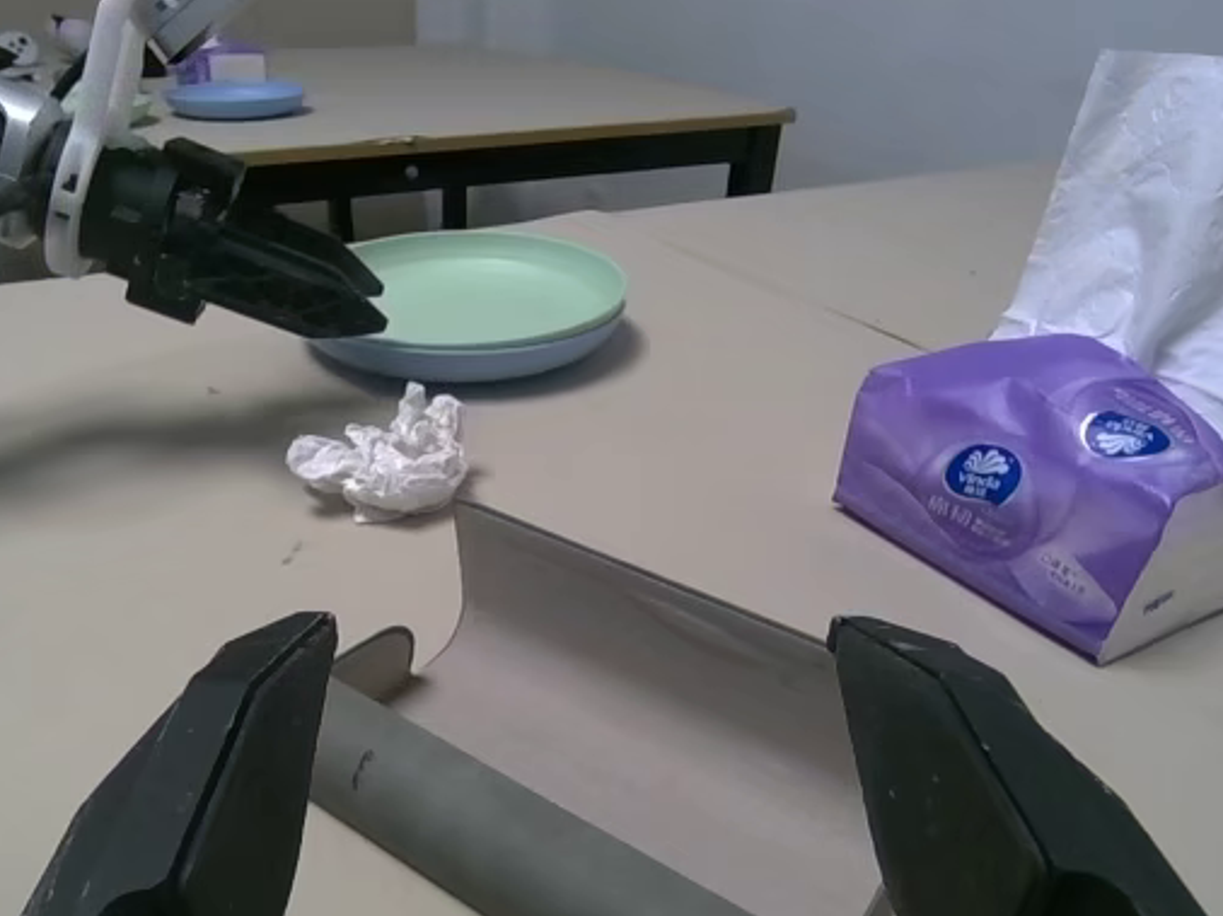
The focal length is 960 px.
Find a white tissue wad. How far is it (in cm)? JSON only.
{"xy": [1149, 262], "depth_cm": 31.9}
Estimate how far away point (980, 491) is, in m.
0.331
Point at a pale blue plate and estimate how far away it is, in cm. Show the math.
Position in the image: (201, 100)
Opposite edges: (167, 100), (303, 100)
Span in the image = 303 − 167 = 136 px
Actual span ≈ 18.0 cm
Distance = focal length × actual span ÷ span in the image = 960 × 18.0 ÷ 136 = 127.1 cm
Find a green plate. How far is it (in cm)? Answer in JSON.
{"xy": [460, 291], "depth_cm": 59.6}
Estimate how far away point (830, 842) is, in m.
0.247
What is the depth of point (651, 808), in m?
0.255
